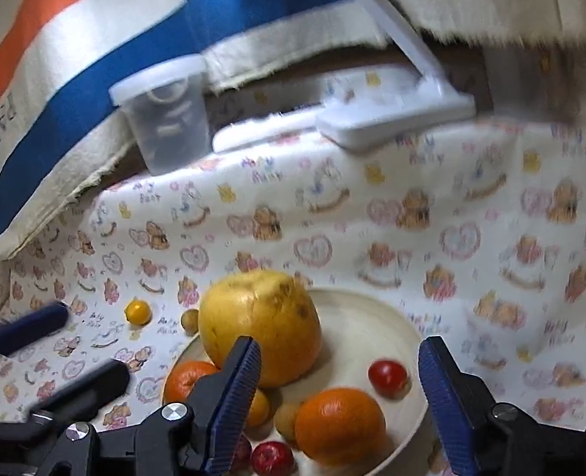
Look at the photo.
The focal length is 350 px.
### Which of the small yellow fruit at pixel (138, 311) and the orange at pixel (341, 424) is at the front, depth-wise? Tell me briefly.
The orange is the nearer one.

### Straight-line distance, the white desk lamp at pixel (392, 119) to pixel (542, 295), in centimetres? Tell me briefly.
Approximately 19.2 centimeters.

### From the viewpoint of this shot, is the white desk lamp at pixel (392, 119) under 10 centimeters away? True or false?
False.

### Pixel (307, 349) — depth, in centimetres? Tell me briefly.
The depth is 22.9 centimeters.

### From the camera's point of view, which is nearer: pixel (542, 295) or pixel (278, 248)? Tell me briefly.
It's pixel (542, 295).

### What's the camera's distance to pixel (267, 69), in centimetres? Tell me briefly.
Pixel (267, 69) sits about 30.6 centimeters away.

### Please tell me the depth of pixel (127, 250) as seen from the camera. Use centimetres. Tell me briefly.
Roughly 39.0 centimeters.

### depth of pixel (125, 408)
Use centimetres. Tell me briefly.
25.9 centimeters or so.

